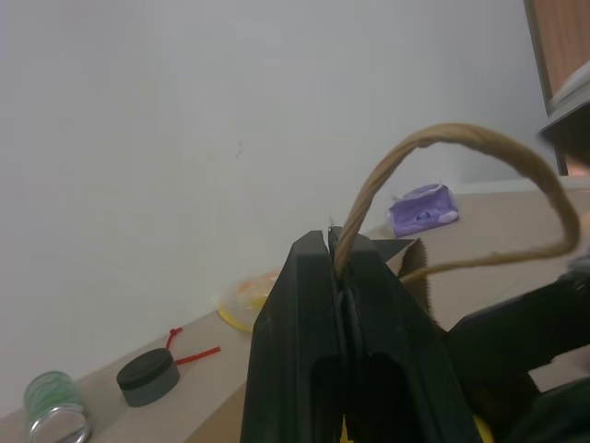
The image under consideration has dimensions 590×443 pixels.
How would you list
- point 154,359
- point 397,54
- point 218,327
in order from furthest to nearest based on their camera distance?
point 397,54, point 218,327, point 154,359

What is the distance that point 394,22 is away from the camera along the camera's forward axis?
0.807m

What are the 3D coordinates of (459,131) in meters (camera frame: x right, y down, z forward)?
(0.028, -0.016, 0.061)

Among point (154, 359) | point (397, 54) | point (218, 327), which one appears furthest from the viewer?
point (397, 54)

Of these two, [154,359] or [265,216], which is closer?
[154,359]

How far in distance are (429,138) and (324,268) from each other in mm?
30

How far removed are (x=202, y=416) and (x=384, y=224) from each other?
20.82 inches

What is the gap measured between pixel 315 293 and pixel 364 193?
0.023 meters

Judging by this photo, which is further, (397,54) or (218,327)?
(397,54)

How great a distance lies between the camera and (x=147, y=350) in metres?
0.546

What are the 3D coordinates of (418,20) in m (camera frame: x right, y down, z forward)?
(0.285, -0.470, 0.830)

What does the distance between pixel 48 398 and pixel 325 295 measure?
1.539 feet

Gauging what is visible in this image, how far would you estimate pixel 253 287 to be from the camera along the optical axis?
21.74 inches

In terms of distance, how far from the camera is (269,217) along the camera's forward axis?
0.664 m

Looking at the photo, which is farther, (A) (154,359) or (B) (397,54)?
(B) (397,54)

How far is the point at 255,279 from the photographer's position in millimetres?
581

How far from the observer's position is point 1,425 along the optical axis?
0.473 metres

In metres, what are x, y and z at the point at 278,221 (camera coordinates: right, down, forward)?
(-0.030, -0.002, 0.672)

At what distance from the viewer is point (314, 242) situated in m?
0.082

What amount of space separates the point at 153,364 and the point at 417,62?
31.76 inches

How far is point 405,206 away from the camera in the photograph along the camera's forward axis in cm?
67.8

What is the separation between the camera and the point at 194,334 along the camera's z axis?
54.9 cm

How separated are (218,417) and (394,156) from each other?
350 millimetres
